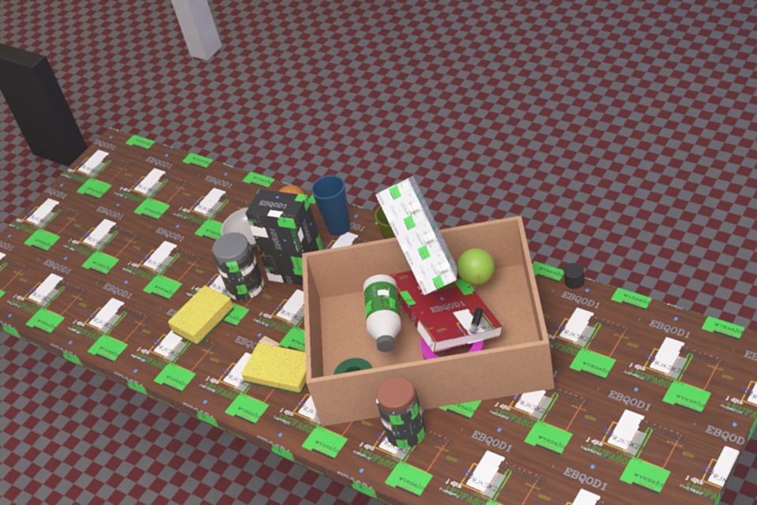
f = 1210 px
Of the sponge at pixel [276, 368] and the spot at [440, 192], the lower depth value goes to the sponge at pixel [276, 368].
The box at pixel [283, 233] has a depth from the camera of 2.20 m.
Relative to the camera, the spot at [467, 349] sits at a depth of 2.12 m.
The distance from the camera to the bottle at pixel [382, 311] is 2.04 m.
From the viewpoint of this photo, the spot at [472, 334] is 2.04 m away.
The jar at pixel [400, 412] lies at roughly 1.93 m from the camera.
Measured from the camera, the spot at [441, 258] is 1.94 m away.
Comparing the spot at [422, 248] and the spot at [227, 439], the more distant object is the spot at [227, 439].
